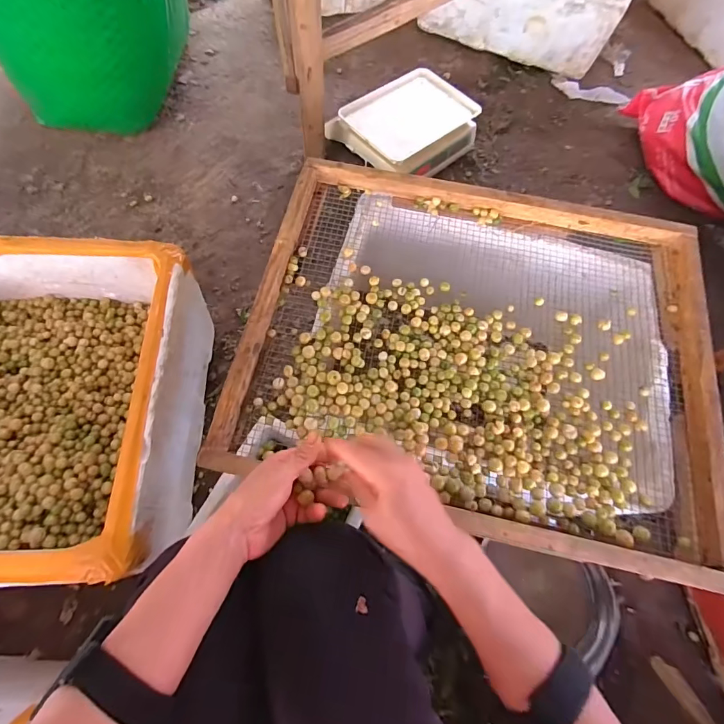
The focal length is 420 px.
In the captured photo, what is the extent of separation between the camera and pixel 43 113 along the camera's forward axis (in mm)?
957

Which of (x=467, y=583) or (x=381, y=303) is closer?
(x=467, y=583)

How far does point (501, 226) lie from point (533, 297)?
126mm

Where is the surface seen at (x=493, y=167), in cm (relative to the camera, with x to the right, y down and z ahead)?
(36.0, -54.4, 112.3)

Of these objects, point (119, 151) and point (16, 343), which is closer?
point (16, 343)

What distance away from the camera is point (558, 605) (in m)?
0.77

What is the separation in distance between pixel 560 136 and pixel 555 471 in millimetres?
1057

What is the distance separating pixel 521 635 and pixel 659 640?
665 mm

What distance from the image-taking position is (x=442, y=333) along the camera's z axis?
0.57 m

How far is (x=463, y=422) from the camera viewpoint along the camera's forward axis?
539mm

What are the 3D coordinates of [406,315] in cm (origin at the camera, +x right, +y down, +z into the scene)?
(6.0, -6.9, 57.4)

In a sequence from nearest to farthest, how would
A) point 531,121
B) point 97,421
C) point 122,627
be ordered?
point 122,627 < point 97,421 < point 531,121

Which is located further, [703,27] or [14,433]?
[703,27]

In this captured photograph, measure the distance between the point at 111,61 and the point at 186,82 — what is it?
0.913 ft

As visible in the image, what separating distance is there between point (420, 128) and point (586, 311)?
690 millimetres

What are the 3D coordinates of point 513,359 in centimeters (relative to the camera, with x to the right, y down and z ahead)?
(19.8, -0.8, 56.4)

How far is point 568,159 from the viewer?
1138 mm

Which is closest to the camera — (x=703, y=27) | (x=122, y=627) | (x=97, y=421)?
(x=122, y=627)

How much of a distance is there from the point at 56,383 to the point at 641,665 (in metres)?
0.99

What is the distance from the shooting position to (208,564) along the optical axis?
0.33 metres

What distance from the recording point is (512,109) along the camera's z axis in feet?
3.83

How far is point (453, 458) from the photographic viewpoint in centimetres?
51.7

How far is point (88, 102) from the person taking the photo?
931 millimetres
